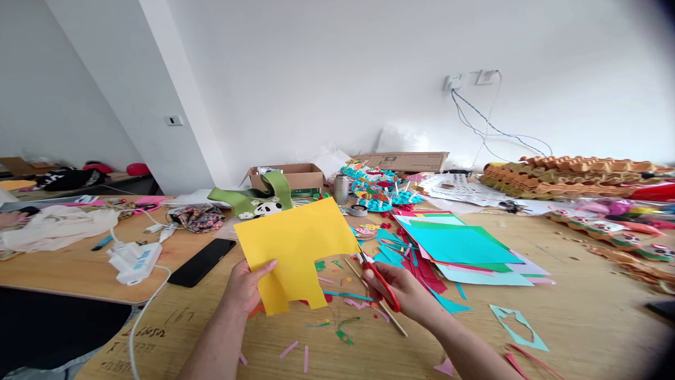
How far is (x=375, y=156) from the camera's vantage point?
109.3 cm

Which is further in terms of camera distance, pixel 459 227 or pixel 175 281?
pixel 459 227

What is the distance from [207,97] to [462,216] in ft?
5.23

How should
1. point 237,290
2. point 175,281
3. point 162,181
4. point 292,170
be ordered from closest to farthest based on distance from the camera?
point 237,290 → point 175,281 → point 292,170 → point 162,181

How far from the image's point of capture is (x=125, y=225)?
0.53 m

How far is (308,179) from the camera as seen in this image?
0.73m

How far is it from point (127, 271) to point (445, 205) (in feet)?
3.56

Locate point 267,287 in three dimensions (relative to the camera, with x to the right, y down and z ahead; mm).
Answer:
(-127, 233, 289)

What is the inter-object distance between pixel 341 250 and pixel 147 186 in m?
1.98

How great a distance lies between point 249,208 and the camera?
561mm

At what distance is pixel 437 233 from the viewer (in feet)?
1.90

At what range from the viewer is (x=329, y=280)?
0.39 meters

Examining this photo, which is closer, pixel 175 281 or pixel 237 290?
pixel 237 290

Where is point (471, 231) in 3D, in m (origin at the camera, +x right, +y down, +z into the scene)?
(0.404, 0.172, 0.610)

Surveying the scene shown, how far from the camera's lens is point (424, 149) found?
1024 mm

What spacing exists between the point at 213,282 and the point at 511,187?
1256mm

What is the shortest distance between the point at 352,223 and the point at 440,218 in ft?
1.04

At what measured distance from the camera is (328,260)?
0.45 m

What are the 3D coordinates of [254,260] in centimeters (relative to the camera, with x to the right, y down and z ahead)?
(-15.8, 17.7, 29.9)

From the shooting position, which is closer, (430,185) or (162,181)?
(430,185)

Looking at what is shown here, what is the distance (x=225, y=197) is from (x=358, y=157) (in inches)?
35.83

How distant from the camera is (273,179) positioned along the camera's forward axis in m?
0.49

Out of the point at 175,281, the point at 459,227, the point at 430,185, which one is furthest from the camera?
the point at 430,185
